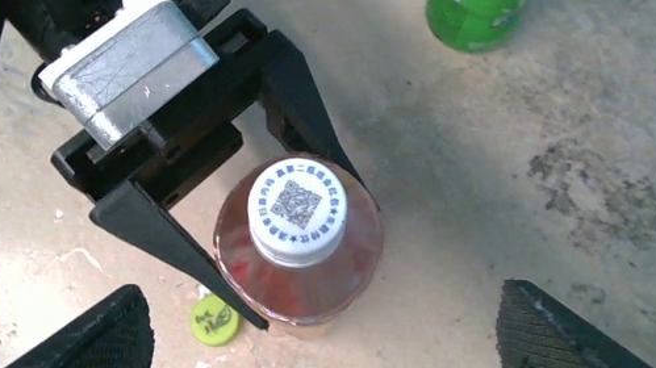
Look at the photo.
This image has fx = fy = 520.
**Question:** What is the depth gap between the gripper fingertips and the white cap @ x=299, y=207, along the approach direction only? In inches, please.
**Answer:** That'd be 2.1 inches.

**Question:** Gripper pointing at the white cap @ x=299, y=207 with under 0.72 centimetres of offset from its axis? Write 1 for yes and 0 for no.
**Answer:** 0

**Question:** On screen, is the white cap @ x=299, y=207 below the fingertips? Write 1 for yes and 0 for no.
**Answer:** 0.

